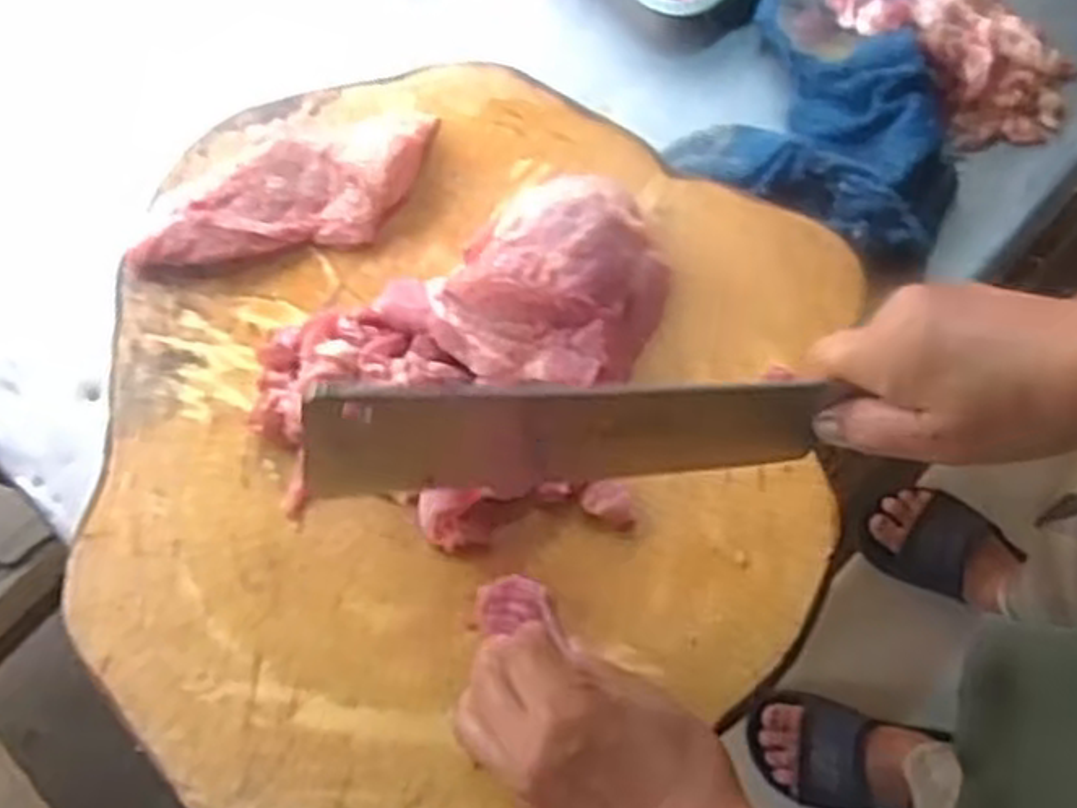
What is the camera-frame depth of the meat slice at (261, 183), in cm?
61.4
